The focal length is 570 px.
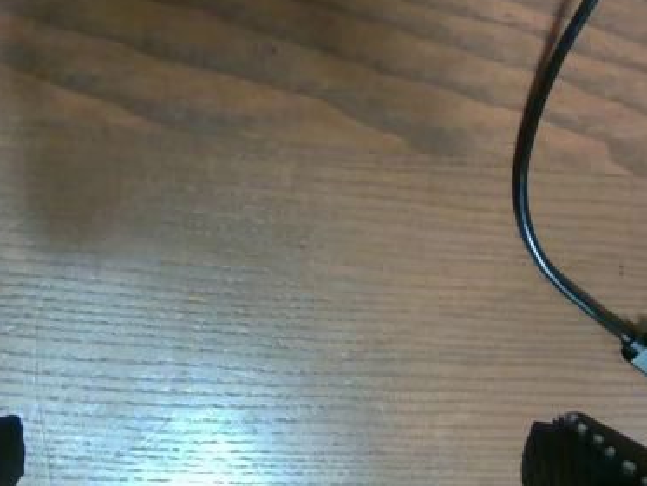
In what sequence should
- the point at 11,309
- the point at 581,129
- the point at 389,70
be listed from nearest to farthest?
the point at 11,309 → the point at 389,70 → the point at 581,129

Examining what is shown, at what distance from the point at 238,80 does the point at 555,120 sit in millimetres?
115

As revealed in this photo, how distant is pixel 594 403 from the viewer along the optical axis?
9.13 inches

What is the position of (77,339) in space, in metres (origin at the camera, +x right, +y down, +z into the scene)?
(-0.079, 0.031, 0.173)

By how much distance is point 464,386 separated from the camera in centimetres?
21.4

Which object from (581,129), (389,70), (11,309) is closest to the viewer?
(11,309)

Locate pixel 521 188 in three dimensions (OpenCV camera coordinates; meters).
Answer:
(0.069, -0.019, 0.206)

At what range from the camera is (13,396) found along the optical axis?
17.0 centimetres

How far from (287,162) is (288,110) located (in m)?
0.017

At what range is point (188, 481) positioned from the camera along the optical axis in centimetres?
19.0

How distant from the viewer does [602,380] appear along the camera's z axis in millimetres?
232

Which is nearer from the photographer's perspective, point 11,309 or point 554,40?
point 11,309

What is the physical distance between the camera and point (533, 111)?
0.666 feet

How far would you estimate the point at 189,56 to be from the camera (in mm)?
171

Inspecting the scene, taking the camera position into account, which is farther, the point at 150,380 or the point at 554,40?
the point at 554,40

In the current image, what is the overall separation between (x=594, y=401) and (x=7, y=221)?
225 millimetres

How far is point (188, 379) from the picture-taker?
7.28 inches

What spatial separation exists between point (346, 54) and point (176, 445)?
14.2 centimetres

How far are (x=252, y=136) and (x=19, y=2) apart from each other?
78 mm

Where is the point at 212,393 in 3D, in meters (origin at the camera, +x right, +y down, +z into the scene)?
(-0.038, 0.051, 0.188)

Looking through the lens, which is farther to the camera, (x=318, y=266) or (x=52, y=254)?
(x=318, y=266)

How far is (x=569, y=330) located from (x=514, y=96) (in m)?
0.092

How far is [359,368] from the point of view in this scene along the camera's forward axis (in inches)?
7.94
